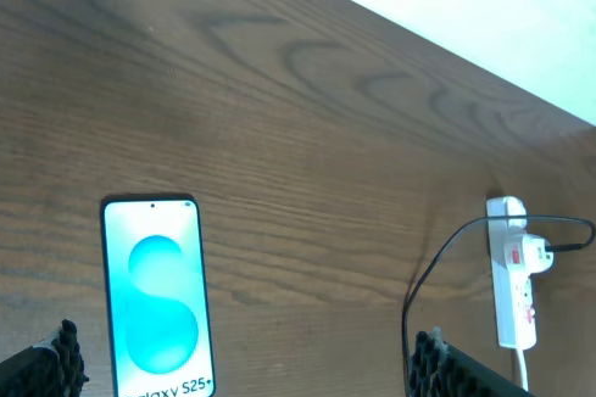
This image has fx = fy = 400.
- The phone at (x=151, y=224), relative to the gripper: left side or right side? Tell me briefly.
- Relative to the end effector, the phone at (x=151, y=224) falls on the left.
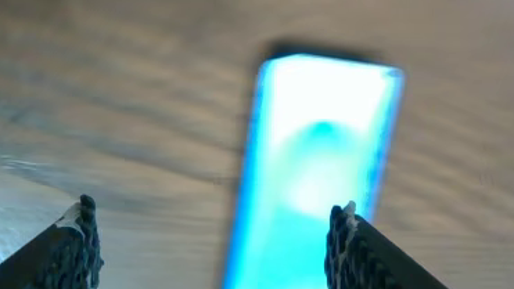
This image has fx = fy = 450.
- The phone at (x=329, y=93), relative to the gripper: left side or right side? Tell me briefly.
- Relative to the end effector, the phone at (x=329, y=93) falls on the right.
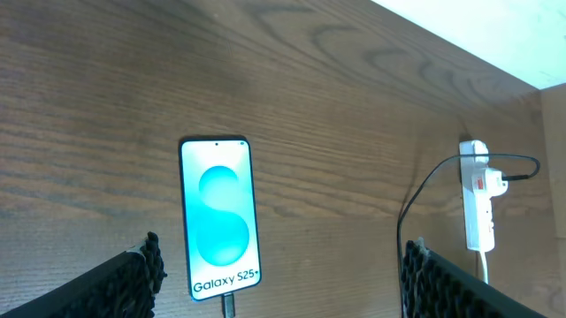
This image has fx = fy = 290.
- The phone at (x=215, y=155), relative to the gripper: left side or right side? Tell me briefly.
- Relative to the end effector, the phone at (x=215, y=155) falls on the left.
